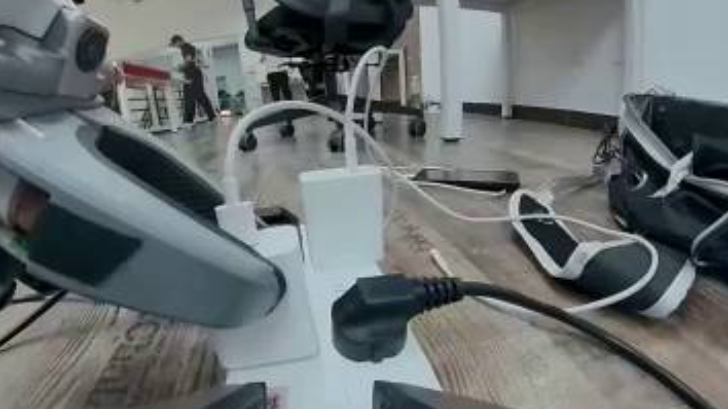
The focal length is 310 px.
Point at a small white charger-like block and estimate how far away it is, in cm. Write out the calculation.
Location: (340, 198)
Edge pixels: (340, 169), (349, 264)
Size in pixels = √((349 - 340)² + (264 - 169)²) = 95 px
Physical size ≈ 6.3 cm
Depth = focal length × physical size / size in pixels = 310 × 6.3 / 95 = 20.6 cm
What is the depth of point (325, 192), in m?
0.188
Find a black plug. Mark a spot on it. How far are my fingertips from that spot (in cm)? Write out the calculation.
Where the fingertips would meet: at (302, 380), depth ≈ 10.7 cm
Black plug: at (373, 315), depth ≈ 12.5 cm
Forward = object depth - fingertip depth = 12.5 - 10.7 = 1.8 cm
Right of the fingertips ≈ 2.8 cm
Down from the fingertips ≈ -1.9 cm
Distance = √(forward² + right² + down²) = √(1.8² + 2.8² + (-1.9)²) = 3.8 cm
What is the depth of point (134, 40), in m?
4.827
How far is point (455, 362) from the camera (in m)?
0.157
